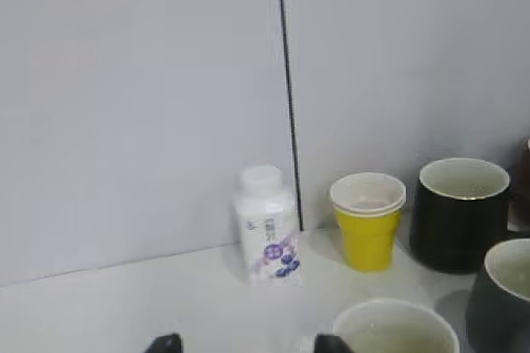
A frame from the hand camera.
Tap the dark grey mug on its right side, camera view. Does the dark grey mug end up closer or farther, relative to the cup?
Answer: Closer.
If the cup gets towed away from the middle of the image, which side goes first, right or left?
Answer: Right.
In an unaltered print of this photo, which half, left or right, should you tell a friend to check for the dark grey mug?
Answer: Right.
